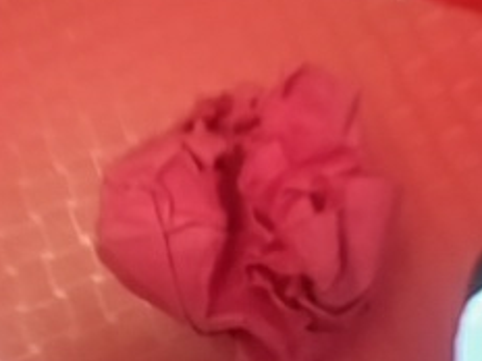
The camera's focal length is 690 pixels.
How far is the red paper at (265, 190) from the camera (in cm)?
11.1
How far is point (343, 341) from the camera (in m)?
0.135
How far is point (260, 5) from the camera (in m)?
0.157
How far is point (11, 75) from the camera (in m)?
0.157
